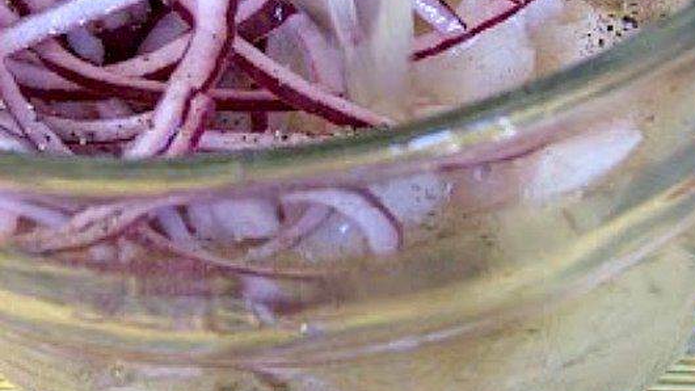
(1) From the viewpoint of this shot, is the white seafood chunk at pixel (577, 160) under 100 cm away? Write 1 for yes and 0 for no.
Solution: 1
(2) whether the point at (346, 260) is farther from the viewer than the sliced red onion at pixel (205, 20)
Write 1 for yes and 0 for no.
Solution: 0
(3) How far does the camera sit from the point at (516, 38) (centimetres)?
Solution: 54 cm
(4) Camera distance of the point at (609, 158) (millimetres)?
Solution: 439 mm
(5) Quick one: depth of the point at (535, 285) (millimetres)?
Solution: 452 mm
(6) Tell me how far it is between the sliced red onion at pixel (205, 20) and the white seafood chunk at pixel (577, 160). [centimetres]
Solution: 12 cm
